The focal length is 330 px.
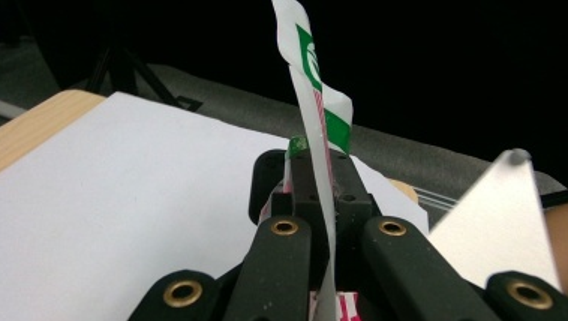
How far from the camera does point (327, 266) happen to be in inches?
3.24

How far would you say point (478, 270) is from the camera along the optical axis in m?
0.115

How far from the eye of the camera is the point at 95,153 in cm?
42.5

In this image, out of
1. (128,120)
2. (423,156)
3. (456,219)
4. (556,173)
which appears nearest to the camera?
(456,219)

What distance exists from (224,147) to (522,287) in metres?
0.435

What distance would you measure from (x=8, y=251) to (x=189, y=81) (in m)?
1.741

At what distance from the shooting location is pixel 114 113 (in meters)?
0.492

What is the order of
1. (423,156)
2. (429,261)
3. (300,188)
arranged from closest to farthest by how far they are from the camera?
(429,261), (300,188), (423,156)

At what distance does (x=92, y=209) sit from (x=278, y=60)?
1216mm

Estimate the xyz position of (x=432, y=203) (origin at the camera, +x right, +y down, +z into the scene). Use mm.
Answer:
(671, 192, 1459)

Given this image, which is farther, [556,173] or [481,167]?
[481,167]

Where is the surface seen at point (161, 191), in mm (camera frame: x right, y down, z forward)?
(-149, 37, 395)

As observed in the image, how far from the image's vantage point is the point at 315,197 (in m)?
0.087

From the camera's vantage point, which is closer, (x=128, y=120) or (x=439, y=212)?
(x=128, y=120)

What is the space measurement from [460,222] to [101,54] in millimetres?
1588

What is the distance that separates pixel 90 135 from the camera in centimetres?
44.7

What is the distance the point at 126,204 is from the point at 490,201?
14.22 inches

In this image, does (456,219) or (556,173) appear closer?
(456,219)

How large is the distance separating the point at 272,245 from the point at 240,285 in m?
0.013

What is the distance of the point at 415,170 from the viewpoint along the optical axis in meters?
1.633

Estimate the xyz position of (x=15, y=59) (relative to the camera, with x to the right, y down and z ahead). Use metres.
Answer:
(-1.504, -0.569, 1.811)

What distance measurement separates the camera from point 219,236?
36.1cm

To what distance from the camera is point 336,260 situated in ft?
0.279
